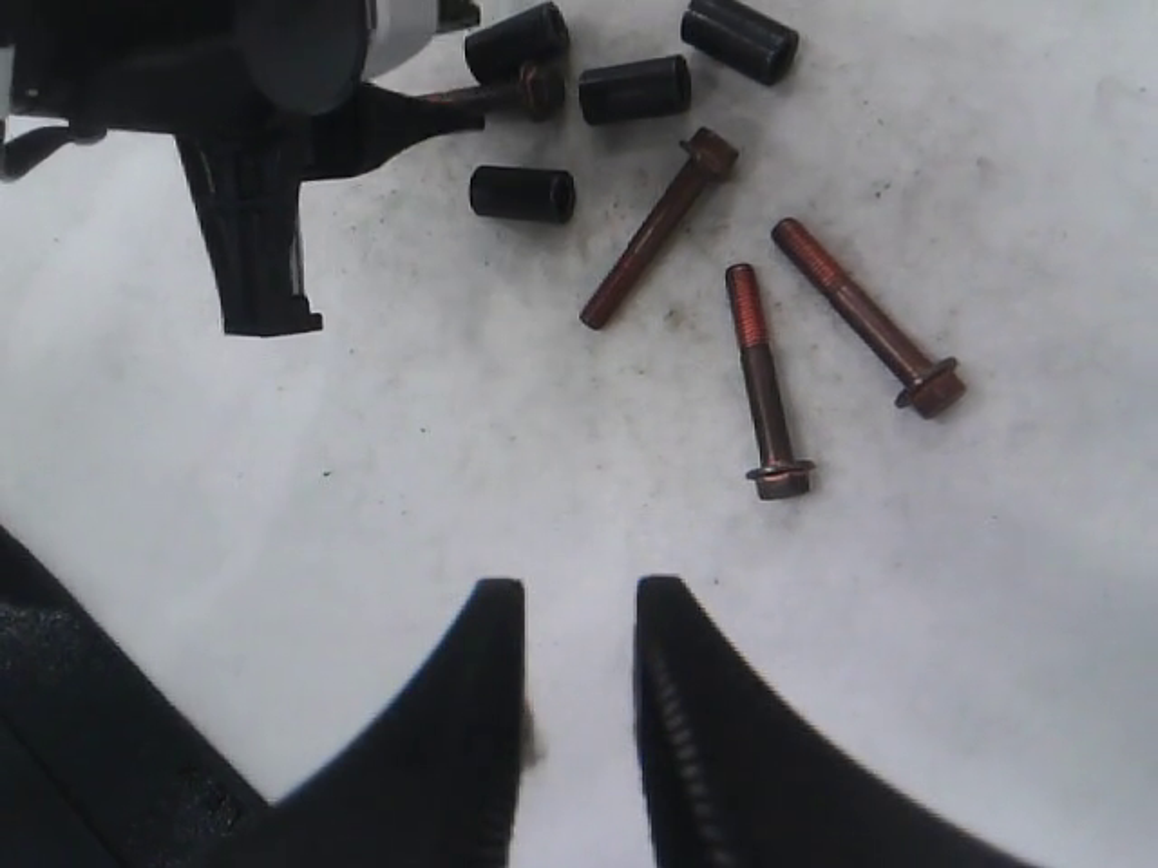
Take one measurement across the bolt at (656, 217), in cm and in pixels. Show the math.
Actual size ≈ 6.9 cm
Endpoints: (586, 304), (721, 138)
Size in the image = √((721 − 586)² + (304 − 138)²) = 214 px
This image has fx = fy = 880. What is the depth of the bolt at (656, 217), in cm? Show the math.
Depth = focal length × actual size / size in the image = 880 × 6.9 / 214 = 28.4 cm
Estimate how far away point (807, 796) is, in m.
0.069
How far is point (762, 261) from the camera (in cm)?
28.3
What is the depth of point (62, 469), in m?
0.408
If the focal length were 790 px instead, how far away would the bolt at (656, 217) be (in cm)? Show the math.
Depth = focal length × actual size / size in the image = 790 × 6.9 / 214 = 25.5 cm
